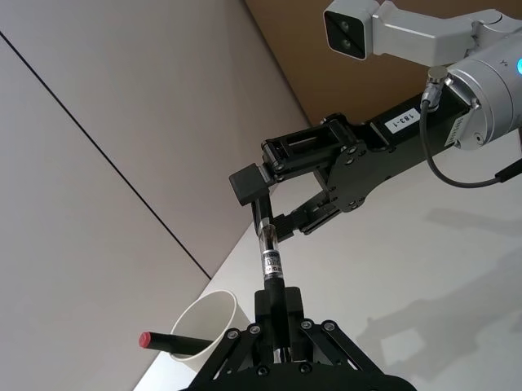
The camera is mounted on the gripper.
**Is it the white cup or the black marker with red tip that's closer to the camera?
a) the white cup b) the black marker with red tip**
b) the black marker with red tip

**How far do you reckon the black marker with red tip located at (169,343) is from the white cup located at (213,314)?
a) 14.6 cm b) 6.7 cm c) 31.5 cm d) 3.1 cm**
b) 6.7 cm

